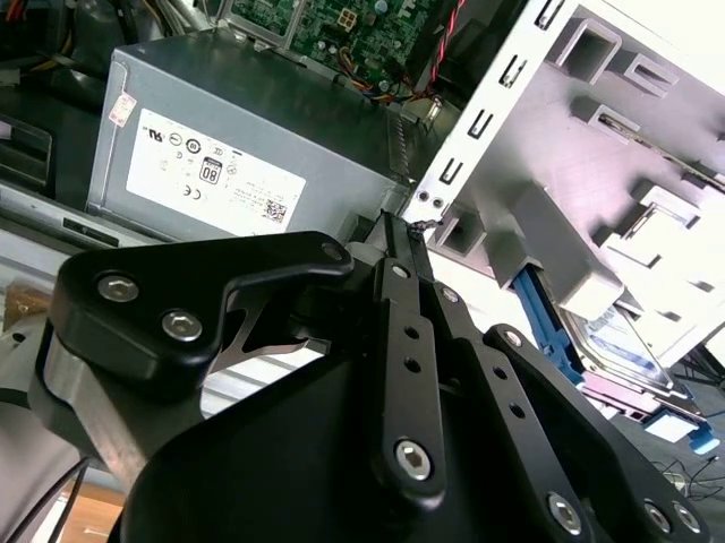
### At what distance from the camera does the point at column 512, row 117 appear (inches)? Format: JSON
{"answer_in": 13.2}

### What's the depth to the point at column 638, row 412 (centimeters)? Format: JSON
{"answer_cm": 28.7}

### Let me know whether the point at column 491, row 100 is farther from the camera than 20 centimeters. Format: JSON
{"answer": false}

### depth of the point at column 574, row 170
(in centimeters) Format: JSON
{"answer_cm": 35.5}

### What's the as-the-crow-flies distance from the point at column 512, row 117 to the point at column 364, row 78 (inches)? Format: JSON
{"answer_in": 4.6}

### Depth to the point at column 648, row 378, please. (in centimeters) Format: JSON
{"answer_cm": 29.2}

